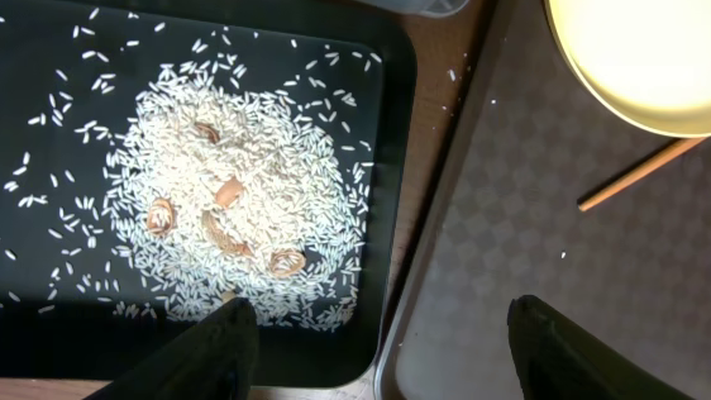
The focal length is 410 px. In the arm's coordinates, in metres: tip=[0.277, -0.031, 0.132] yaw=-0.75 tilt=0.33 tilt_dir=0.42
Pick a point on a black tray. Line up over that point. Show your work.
Black tray: pixel (75, 342)
Spot straight below the gripper: (344, 196)
Error right in the image ~ -0.147 m
Error up in the image ~ -0.078 m
Image right, in the arm's axes = (cos(yaw), sin(yaw)) = (cos(-0.75), sin(-0.75)) = (0.732, -0.682)
Image up, in the arm's axes = (-sin(yaw), cos(yaw)) = (0.682, 0.732)
Move = error right * image right + error up * image up = -0.147 * (0.732, -0.682) + (-0.078) * (0.682, 0.732) = (-0.161, 0.043) m
Goal = tip + move = (0.277, -0.031) + (-0.161, 0.043) = (0.116, 0.012) m
Length of the move = sqrt((-0.161)**2 + 0.043**2) = 0.167 m
Lined up before the move (within 0.02 m)? 0.167 >= 0.02, so no
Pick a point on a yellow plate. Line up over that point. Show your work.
Yellow plate: pixel (664, 9)
Spot straight below the gripper: (344, 196)
Error right in the image ~ 0.183 m
Error up in the image ~ 0.107 m
Image right, in the arm's axes = (cos(yaw), sin(yaw)) = (cos(-0.75), sin(-0.75)) = (0.732, -0.682)
Image up, in the arm's axes = (-sin(yaw), cos(yaw)) = (0.682, 0.732)
Move = error right * image right + error up * image up = 0.183 * (0.732, -0.682) + 0.107 * (0.682, 0.732) = (0.207, -0.046) m
Goal = tip + move = (0.277, -0.031) + (0.207, -0.046) = (0.484, -0.077) m
Length of the move = sqrt(0.207**2 + (-0.046)**2) = 0.212 m
Lined up before the move (within 0.02 m)? 0.212 >= 0.02, so no
